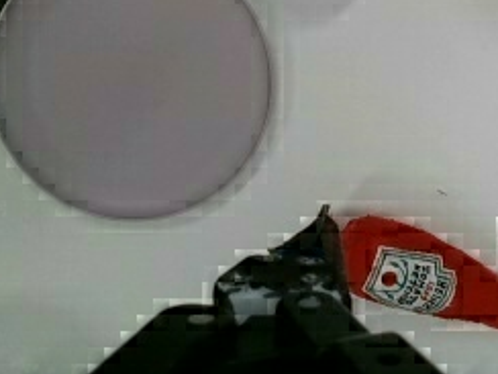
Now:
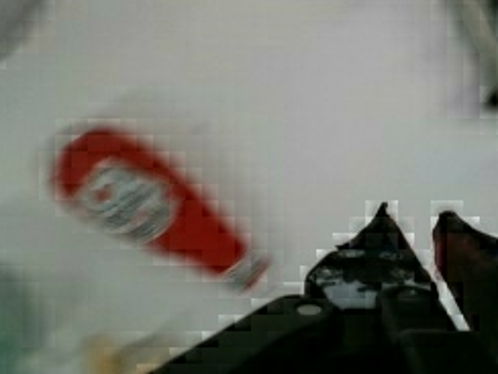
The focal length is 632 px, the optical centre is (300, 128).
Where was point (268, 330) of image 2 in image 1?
on the gripper
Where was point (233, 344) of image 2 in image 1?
on the gripper
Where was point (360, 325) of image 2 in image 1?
on the gripper
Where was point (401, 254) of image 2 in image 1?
on the gripper
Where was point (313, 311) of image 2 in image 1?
on the gripper
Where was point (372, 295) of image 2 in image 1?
on the gripper
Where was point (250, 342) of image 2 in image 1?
on the gripper
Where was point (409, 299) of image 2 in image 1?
on the gripper
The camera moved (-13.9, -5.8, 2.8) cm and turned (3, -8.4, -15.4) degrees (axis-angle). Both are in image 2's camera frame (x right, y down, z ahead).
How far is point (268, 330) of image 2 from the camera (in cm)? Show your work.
In image 1: it moves with the camera, so can't triangulate
Depth ≈ 9.9 cm
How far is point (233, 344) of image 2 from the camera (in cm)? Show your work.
In image 1: it moves with the camera, so can't triangulate
Depth ≈ 9.5 cm
